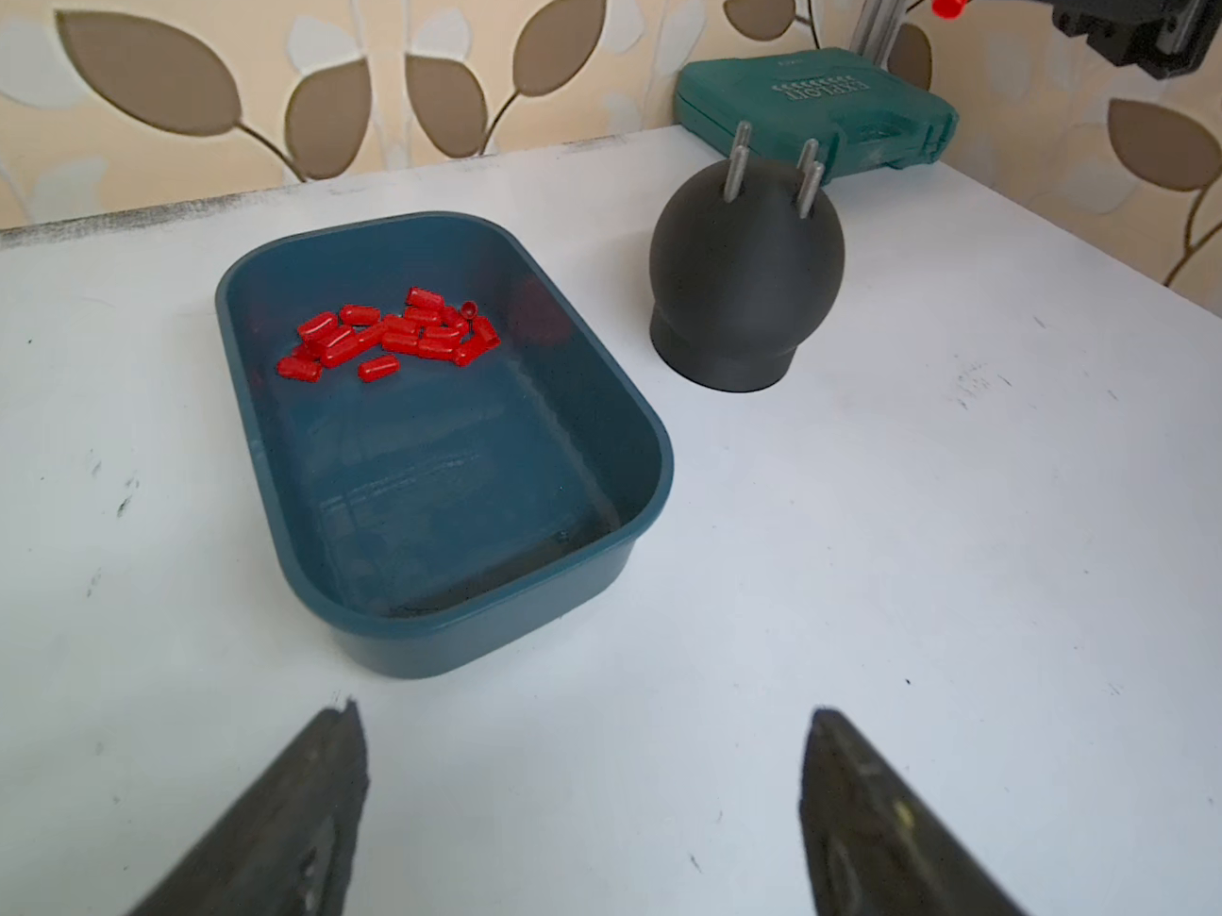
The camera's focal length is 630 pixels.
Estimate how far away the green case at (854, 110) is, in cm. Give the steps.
Physical size ≈ 27.4 cm
Endpoints: (686, 127), (945, 101)
Size in the image = √((945 − 686)² + (127 − 101)²) = 260 px
Depth = focal length × physical size ÷ size in the image = 630 × 27.4 ÷ 260 = 66.4 cm
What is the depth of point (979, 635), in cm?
30.5
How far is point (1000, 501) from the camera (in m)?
0.364
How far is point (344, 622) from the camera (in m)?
0.215
